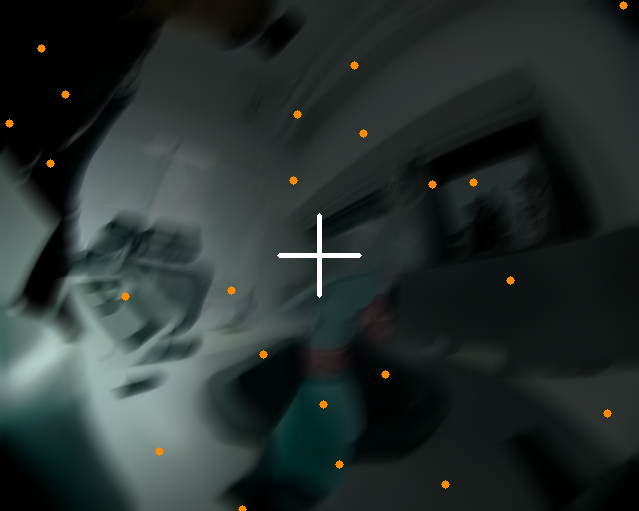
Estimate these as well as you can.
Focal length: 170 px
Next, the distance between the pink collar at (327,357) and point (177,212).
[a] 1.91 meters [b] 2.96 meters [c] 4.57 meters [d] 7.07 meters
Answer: a
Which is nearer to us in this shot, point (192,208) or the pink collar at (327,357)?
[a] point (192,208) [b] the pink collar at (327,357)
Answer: b
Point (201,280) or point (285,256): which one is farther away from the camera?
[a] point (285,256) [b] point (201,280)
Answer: a
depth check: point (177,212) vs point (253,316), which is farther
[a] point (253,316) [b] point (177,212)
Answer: b
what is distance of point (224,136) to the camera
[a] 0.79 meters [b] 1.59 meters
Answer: b
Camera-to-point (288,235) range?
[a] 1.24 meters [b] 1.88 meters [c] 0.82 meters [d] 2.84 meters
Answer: b
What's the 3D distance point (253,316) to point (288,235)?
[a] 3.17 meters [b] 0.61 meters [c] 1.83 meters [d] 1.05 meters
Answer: d
